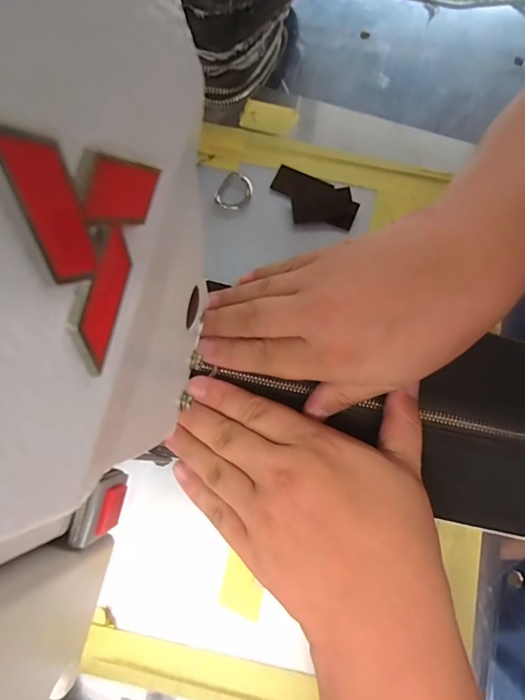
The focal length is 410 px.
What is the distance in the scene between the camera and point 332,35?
13.07 inches

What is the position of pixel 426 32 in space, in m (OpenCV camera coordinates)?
(0.131, -0.253, 0.327)

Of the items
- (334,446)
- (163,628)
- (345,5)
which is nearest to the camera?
(334,446)

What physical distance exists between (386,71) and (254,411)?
0.919 ft

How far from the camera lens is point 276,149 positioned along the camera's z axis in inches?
11.80

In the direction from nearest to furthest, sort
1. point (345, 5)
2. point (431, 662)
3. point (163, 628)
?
point (431, 662), point (163, 628), point (345, 5)

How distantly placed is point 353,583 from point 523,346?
0.613 ft

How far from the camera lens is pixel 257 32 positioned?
281 millimetres

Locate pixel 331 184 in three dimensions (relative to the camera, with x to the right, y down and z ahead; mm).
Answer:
(50, -119, 294)

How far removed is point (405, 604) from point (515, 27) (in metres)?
0.413

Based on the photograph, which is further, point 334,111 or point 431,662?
point 334,111

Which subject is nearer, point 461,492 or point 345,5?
point 461,492

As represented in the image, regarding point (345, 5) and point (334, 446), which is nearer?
point (334, 446)

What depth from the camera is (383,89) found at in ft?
1.028

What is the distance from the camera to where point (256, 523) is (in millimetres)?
211

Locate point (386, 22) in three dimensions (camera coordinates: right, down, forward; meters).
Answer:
(0.098, -0.260, 0.325)

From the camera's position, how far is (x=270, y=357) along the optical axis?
230 millimetres

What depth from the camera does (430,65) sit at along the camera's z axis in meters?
0.321

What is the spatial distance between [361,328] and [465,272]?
0.174 ft

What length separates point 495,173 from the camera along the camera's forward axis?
0.700 feet

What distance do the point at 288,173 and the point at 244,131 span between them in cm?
4.8

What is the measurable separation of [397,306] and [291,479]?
10.0 cm

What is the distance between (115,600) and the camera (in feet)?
0.791
